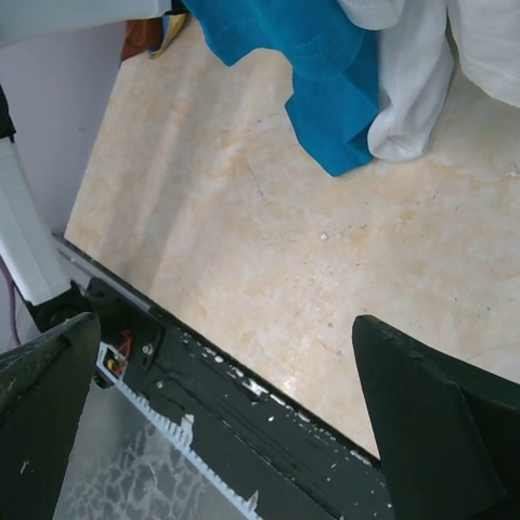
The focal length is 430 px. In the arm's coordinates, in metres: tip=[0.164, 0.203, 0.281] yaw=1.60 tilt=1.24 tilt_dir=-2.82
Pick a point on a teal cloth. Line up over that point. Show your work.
Teal cloth: pixel (330, 53)
Spot straight below the gripper: (436, 353)
Gap right in the picture ≈ 0.031 m (as if seen from straight overhead; perspective puts the point's pixel left of the landing spot)
Gap up in the picture ≈ 0.117 m
Picture right, in the arm's axes = (cos(yaw), sin(yaw)) = (cos(1.60), sin(1.60)) = (-0.029, 1.000)
Picture up, in the arm's axes = (-sin(yaw), cos(yaw)) = (-1.000, -0.029)
Move = gap right * picture right + gap up * picture up = 0.031 * (-0.029, 1.000) + 0.117 * (-1.000, -0.029) = (-0.118, 0.028) m
Target = tip + move = (0.164, 0.203) + (-0.118, 0.028) = (0.046, 0.231) m
Length of the move = sqrt((-0.118)^2 + 0.028^2) = 0.121 m
Lined up before moving (within 0.02 m)? 0.121 >= 0.02, so no
